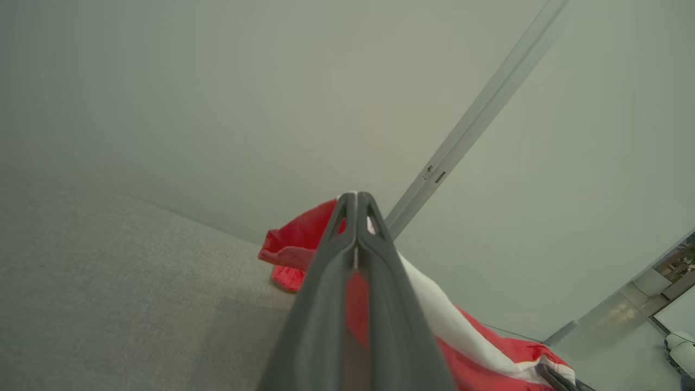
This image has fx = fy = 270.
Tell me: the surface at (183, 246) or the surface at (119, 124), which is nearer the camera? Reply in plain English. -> The surface at (183, 246) is the nearer one.
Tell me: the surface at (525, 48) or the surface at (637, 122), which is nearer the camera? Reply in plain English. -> The surface at (525, 48) is the nearer one.
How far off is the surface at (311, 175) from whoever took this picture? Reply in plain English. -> Depth: 21.8 inches.
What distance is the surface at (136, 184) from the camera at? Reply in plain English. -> It's roughly 19.8 inches from the lens.
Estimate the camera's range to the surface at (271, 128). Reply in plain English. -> Looks like 19.7 inches.
